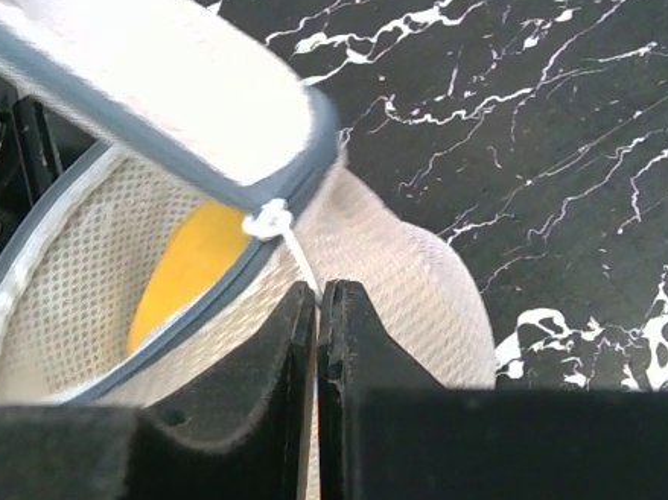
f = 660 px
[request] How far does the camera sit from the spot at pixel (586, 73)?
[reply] 31.6 cm
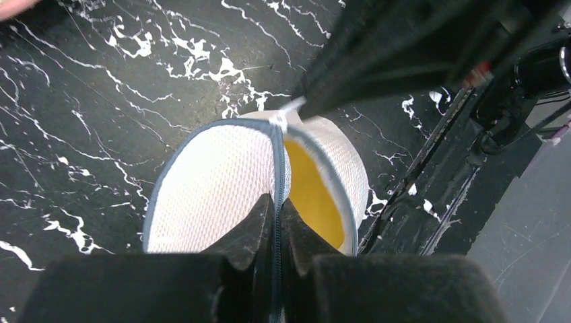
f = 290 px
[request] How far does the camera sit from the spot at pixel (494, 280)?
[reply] 38.4 cm
